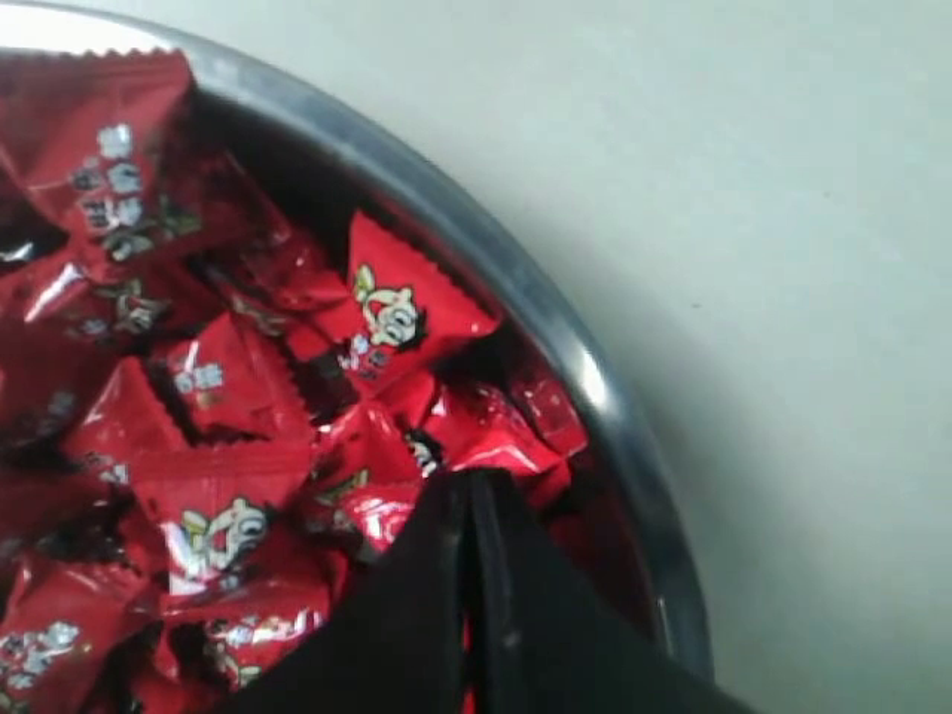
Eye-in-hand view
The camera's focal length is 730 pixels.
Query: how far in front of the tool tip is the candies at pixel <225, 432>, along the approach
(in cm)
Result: Still 2.1 cm.
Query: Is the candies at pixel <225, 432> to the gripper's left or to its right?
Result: It's left for the candies at pixel <225, 432>.
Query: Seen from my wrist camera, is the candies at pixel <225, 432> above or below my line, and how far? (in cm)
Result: About 0.5 cm up.
